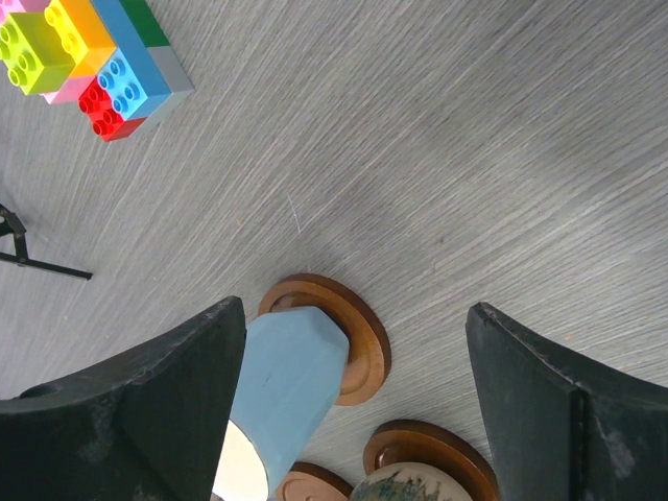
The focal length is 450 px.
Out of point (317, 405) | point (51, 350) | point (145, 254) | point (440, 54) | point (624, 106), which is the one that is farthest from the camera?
point (51, 350)

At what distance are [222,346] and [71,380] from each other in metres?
0.046

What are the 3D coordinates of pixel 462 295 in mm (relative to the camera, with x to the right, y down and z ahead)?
(78, 27, 266)

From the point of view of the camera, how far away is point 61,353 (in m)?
0.619

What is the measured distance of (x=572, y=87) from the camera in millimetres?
194

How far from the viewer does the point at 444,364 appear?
295mm

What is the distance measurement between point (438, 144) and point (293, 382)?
15.4 cm

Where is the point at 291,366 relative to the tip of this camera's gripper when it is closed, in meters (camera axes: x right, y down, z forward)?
(-0.031, 0.047, 0.113)

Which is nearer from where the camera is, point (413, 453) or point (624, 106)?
point (624, 106)

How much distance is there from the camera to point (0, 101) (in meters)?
0.438

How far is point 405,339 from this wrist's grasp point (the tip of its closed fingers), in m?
0.164

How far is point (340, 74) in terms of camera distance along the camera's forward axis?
250 mm

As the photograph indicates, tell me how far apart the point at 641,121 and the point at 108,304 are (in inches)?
19.59

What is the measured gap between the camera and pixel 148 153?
361mm

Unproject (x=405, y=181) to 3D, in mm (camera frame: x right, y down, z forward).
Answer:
(41, -39, 255)

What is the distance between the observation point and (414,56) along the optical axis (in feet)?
0.739

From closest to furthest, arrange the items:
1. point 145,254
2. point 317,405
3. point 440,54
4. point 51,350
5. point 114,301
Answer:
point 440,54 → point 317,405 → point 145,254 → point 114,301 → point 51,350

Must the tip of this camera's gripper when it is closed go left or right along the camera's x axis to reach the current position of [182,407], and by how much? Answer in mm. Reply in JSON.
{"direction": "left", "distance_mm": 40}

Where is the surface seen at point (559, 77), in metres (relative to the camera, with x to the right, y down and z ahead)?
(0.101, -0.077, 0.195)

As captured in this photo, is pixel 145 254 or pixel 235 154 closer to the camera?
pixel 235 154

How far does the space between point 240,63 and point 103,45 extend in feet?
0.253

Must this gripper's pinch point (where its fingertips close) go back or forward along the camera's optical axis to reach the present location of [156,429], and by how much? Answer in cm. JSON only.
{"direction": "back", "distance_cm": 6.0}

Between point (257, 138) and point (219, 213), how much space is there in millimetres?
75

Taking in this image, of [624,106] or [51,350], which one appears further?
[51,350]

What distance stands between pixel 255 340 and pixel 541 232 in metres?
0.171

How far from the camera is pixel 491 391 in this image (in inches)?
4.69

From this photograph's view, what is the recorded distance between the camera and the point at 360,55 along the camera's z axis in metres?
0.240
